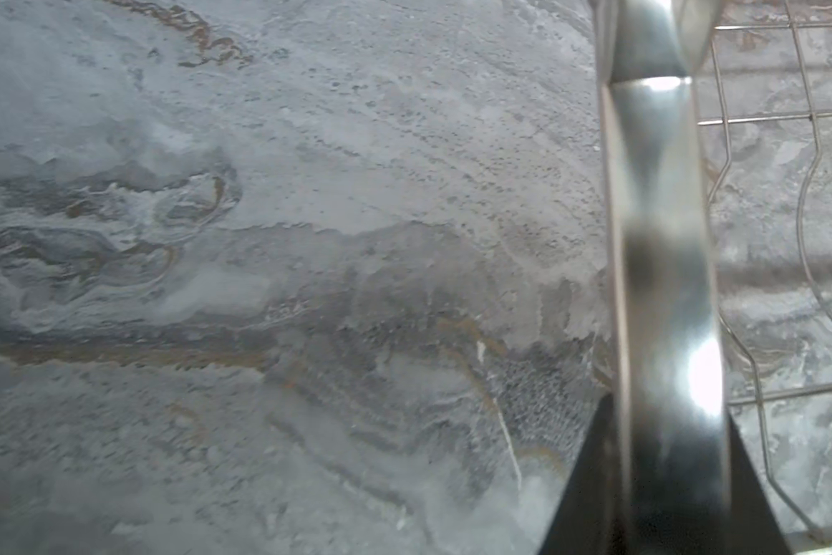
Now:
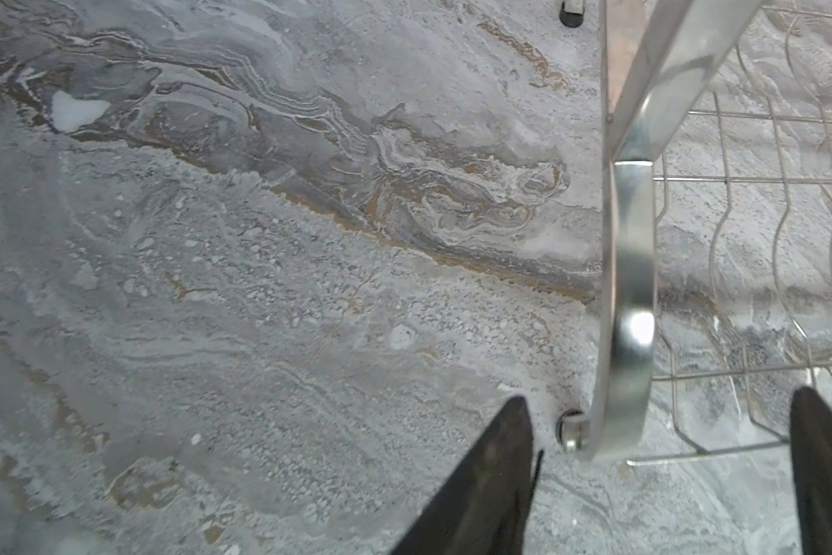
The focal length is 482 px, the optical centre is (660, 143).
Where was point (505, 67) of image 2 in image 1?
[140, 49]
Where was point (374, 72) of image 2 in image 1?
out of view
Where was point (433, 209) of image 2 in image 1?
[13, 284]
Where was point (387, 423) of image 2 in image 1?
out of view
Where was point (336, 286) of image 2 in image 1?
out of view
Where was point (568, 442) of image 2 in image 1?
out of view
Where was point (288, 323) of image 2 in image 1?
out of view
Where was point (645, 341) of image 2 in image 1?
moved
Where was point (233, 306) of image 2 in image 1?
out of view
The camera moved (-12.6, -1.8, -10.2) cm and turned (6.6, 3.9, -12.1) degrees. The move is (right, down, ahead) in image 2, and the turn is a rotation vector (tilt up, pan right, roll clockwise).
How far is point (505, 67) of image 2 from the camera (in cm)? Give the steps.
Same point in image 1: (140, 49)
Lens distortion: small
With the camera's turn undone = (140, 49) rotated by (-6.6, -3.9, 12.1) degrees = (109, -15)
Parallax in x = 109 - 505 = -396 px
Pixels from centre = 109 - 660 = -551 px
Depth = (focal length × move right - pixels from centre × move ahead) / parallax = (482 × (-12.6) - (-551) × (-10.2)) / (-396) = (-6073.2 - 5620.2) / (-396) = -11693.4 / (-396) = 29.5 cm
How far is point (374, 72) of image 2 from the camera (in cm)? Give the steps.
Same point in image 1: out of view, so can't triangulate
Estimated depth ≈ 27.0 cm
